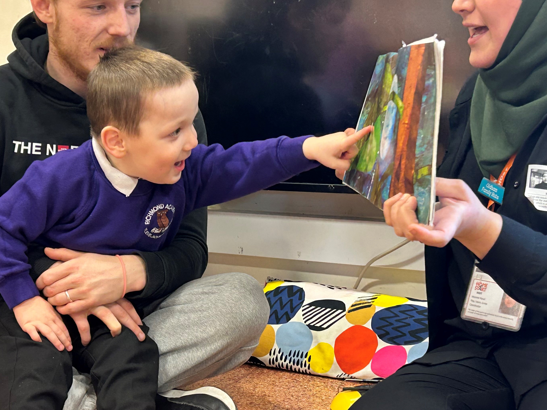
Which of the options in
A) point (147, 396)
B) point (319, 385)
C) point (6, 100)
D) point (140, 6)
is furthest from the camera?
point (140, 6)

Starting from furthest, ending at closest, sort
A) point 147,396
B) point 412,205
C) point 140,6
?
point 140,6
point 147,396
point 412,205

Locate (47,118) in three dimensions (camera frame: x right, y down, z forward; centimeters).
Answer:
(-47, -18, 151)

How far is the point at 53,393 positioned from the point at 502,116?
901 millimetres

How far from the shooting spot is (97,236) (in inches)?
52.6

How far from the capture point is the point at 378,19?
1937mm

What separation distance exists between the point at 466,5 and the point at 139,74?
1.87ft

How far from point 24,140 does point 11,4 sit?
1177mm

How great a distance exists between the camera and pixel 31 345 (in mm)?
1250

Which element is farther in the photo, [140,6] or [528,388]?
[140,6]

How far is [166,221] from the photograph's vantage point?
1.40 meters

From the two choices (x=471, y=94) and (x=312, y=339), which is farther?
(x=312, y=339)

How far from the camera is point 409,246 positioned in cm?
206

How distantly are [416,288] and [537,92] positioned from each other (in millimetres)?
1012

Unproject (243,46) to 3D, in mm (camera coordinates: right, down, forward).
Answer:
(-85, -454, 2080)

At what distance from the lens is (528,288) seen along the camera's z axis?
1016 millimetres

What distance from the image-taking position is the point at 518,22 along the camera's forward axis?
1190 millimetres

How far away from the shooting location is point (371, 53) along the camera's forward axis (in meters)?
1.96

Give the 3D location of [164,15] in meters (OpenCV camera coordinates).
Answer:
(-0.32, -0.56, 2.16)

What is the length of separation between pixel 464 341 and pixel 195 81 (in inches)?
46.3

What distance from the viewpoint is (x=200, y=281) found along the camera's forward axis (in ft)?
5.01

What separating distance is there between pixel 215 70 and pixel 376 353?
93cm

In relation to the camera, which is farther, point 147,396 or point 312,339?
point 312,339
